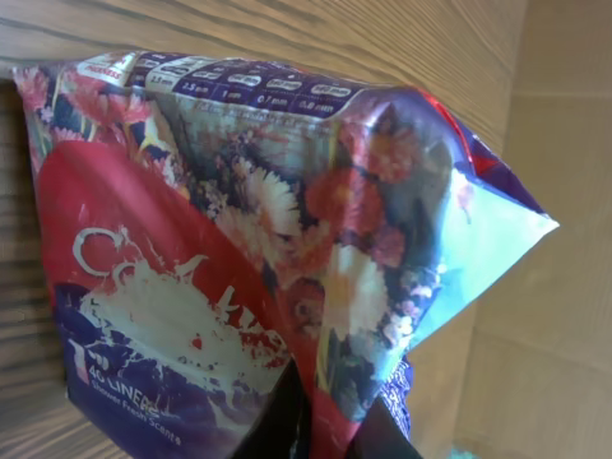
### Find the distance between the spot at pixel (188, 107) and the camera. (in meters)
approximately 0.091 meters

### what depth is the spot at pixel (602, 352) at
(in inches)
approximately 20.3 inches

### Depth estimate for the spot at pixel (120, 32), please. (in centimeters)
approximately 15.3 centimeters

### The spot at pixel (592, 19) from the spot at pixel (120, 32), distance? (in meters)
approximately 0.590 meters

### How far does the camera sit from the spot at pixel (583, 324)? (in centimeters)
approximately 52.6 centimeters

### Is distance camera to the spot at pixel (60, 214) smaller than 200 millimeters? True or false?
true

